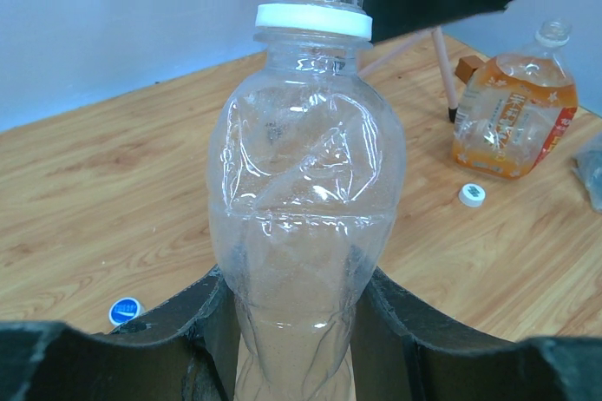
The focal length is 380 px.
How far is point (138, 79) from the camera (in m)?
0.632
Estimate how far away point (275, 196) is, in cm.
9.0
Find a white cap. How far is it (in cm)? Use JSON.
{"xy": [357, 23], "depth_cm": 9.0}
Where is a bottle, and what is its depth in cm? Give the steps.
Position in the image: (518, 104)
Opposite edges: (475, 73), (569, 124)
Apparent size = √((569 − 475)² + (124 − 73)²) = 107 px
Physical size ≈ 12.2 cm
Distance = focal length × physical size ÷ apparent size = 380 × 12.2 ÷ 107 = 43.3 cm
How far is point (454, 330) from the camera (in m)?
0.076
